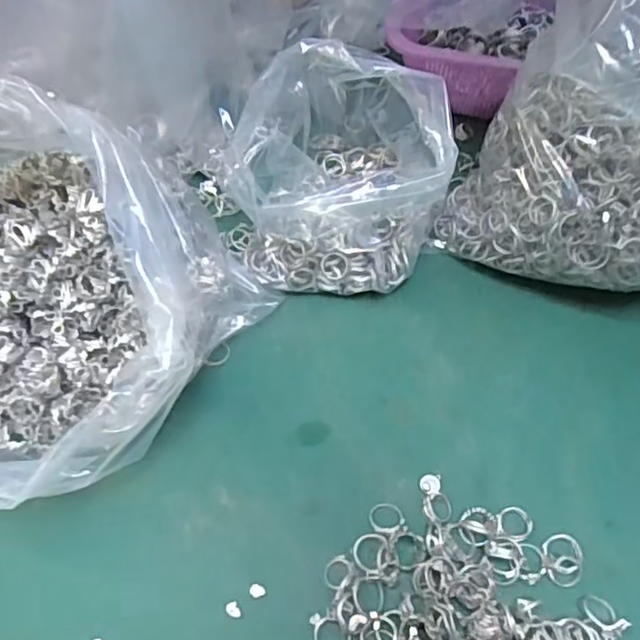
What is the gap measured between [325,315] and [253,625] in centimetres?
21.1

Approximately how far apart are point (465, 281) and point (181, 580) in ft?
0.970

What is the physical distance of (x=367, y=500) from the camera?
1.265 feet

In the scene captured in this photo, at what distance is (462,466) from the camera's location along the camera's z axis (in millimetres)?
398

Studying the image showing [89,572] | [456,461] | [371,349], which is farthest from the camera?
[371,349]

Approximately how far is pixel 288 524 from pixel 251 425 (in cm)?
7.0

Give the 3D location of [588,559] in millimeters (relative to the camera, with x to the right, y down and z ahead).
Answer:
(160, 142, 370)

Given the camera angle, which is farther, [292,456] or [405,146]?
[405,146]

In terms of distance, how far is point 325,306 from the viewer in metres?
0.463

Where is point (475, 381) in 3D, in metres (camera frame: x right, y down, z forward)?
(0.109, 0.043, 0.438)

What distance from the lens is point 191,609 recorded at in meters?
0.348

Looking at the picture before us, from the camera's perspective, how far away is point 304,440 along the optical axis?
0.408 metres

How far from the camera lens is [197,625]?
0.344 m

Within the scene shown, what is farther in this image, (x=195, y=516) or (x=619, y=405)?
(x=619, y=405)

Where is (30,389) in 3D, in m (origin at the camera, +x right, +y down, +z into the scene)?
(-0.164, 0.039, 0.352)

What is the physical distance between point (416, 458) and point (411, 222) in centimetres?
17.1

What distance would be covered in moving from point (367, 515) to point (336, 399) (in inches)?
3.22

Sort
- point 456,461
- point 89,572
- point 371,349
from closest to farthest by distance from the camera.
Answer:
point 89,572 → point 456,461 → point 371,349

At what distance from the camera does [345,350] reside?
0.447 meters

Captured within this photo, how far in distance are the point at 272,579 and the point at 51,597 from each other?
0.123 metres

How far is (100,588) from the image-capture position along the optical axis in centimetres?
35.3

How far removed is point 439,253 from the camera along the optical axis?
501mm

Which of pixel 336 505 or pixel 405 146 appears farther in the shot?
pixel 405 146
